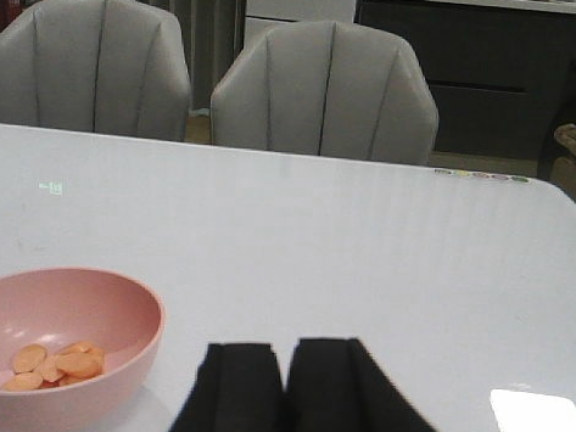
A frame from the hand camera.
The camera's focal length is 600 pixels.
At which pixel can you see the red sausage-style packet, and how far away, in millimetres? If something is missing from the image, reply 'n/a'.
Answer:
n/a
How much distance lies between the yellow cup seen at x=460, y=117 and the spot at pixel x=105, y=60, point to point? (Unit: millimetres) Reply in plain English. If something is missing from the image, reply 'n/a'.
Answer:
n/a
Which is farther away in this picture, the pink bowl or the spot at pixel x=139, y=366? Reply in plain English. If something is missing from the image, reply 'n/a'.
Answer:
It would be the pink bowl.
